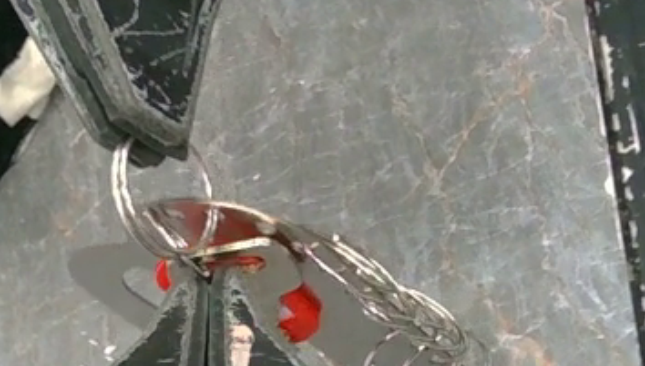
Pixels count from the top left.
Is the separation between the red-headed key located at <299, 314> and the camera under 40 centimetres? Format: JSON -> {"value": true}
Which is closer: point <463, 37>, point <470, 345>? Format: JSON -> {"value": "point <470, 345>"}
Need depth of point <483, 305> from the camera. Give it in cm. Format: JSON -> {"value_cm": 44.7}
